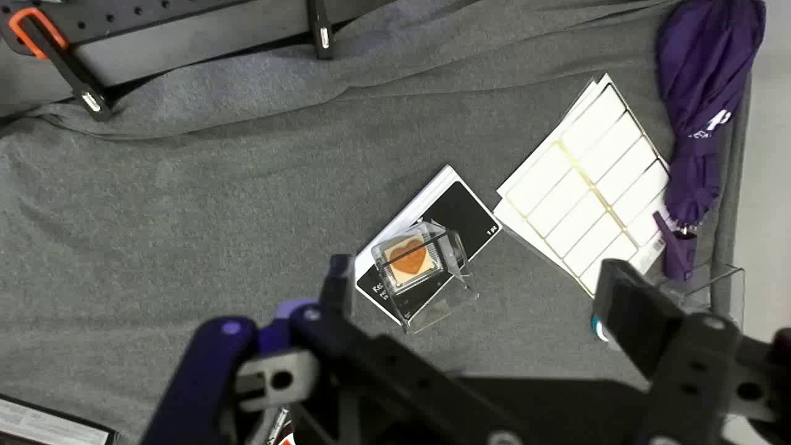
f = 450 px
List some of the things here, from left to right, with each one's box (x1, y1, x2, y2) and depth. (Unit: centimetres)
- black clamp: [9, 7, 112, 121]; 39.8 cm
- black clamp: [308, 0, 334, 59]; 45.4 cm
- black and white card: [355, 166, 501, 322]; 59.8 cm
- clear plastic box: [371, 222, 479, 333]; 56.7 cm
- wooden heart stamp: [385, 237, 433, 284]; 56.3 cm
- purple folded umbrella: [658, 0, 766, 227]; 59.6 cm

